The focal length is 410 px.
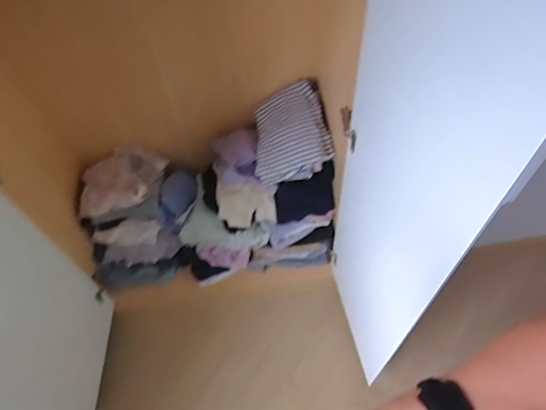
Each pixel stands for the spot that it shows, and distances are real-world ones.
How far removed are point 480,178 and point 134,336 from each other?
117.1 cm

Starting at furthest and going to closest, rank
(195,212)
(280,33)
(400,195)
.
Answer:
(195,212) → (280,33) → (400,195)

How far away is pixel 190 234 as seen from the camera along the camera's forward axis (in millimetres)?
1400

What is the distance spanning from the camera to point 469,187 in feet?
2.786

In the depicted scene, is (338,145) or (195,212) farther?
(195,212)

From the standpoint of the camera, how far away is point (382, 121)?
85.6cm

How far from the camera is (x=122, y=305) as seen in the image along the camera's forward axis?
4.618 ft

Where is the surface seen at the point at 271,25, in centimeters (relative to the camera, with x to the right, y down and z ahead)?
(-0.4, -52.2, 118.1)

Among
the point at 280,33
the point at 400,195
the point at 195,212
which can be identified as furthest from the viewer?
the point at 195,212

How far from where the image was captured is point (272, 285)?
1498 mm

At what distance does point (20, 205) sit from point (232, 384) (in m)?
0.892

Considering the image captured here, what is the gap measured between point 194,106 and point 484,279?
3.536 feet

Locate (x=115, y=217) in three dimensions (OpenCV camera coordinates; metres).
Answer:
(-0.526, 0.042, 1.351)

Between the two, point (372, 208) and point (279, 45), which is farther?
point (279, 45)

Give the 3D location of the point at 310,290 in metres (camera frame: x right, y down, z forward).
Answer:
(0.138, 0.313, 1.476)

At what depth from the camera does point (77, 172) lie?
138.3cm

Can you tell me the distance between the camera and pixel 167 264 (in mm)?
1460

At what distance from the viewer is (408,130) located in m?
0.830

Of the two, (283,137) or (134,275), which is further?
(134,275)

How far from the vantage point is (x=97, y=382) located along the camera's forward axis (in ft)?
4.170

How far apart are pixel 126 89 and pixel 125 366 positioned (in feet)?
2.971

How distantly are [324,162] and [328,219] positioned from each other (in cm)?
25.8

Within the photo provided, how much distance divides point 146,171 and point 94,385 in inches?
27.64
